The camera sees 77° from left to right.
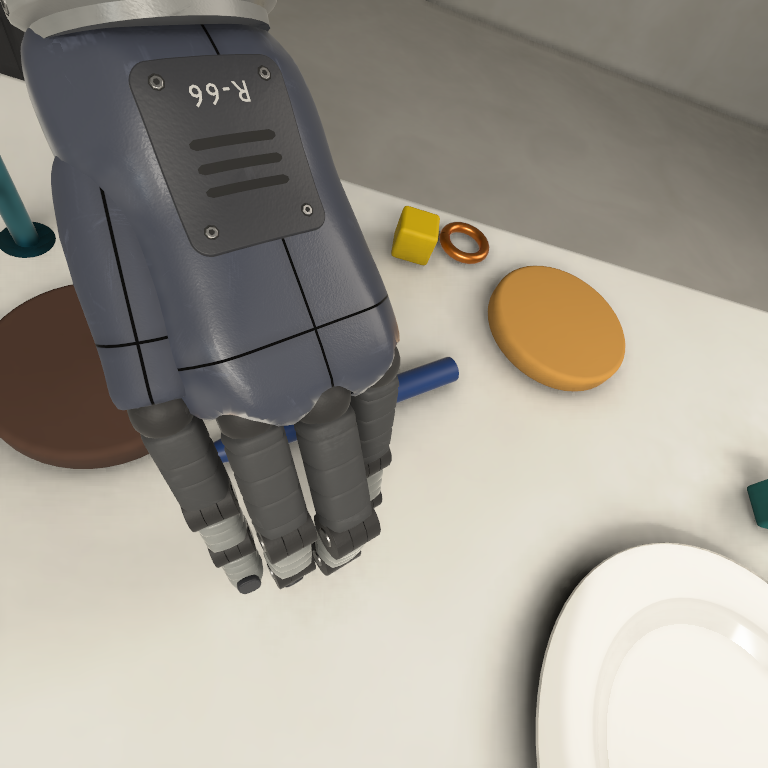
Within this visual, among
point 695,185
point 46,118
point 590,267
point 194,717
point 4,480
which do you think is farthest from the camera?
point 695,185

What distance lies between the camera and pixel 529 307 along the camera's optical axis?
12.84 inches

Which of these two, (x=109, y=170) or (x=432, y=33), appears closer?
(x=109, y=170)

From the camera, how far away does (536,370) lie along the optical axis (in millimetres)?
306

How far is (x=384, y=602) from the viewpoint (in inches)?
8.89

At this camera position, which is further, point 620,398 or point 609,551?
point 620,398

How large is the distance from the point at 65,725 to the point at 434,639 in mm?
149

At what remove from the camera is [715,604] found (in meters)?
0.256

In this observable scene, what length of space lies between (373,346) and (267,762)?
0.173 meters

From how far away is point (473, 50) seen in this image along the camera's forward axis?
215.9 cm

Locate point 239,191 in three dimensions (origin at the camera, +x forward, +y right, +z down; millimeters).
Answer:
(109, -33, -44)

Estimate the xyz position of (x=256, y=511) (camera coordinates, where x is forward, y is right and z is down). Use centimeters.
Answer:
(13.4, -3.6, 3.6)

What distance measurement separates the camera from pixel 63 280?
26.5cm

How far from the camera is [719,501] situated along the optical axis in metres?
0.306

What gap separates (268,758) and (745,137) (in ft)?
10.761

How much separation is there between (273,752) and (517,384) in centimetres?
23.0

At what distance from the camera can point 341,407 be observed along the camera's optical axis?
5.13 inches

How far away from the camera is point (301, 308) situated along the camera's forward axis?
0.119 m

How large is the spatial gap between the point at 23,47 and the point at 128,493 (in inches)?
6.90

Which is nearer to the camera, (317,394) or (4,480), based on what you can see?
(317,394)

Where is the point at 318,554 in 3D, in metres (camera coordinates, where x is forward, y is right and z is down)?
(0.172, -0.024, 0.061)

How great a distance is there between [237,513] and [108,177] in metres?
0.092

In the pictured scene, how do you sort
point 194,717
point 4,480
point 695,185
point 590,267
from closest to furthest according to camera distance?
1. point 194,717
2. point 4,480
3. point 590,267
4. point 695,185
